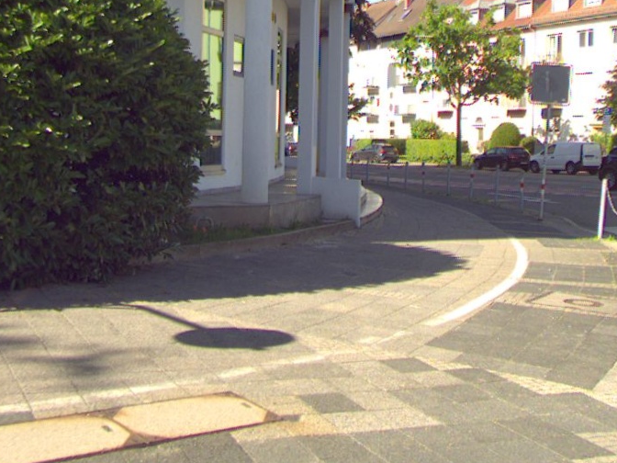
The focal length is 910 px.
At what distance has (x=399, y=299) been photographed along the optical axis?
818cm

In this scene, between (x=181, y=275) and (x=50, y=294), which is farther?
(x=181, y=275)

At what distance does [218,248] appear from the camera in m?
10.5

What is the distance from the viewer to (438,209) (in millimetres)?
19055

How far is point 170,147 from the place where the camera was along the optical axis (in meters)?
8.22

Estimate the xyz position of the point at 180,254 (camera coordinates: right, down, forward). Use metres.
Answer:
(-1.40, 0.24, 9.82)

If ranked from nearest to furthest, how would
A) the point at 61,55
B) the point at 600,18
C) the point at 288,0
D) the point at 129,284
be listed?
the point at 61,55, the point at 129,284, the point at 288,0, the point at 600,18

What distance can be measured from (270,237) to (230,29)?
4405mm

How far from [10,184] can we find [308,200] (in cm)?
736

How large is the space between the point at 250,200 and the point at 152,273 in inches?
150

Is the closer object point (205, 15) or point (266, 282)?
point (266, 282)

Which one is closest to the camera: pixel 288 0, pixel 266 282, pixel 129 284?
pixel 129 284

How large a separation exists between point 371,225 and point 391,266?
173 inches

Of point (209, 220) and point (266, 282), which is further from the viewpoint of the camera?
point (209, 220)

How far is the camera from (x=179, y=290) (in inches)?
310

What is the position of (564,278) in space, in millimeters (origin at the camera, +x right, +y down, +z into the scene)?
(2578, 448, 9754)

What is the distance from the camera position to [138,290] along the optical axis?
774cm

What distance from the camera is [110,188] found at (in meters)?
7.79

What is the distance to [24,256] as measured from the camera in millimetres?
7454

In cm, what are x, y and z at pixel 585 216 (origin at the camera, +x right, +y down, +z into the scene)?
(590, -36, 2050)

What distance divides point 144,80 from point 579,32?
64.4 meters

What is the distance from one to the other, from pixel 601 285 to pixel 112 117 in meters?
5.01

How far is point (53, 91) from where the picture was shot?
712 centimetres
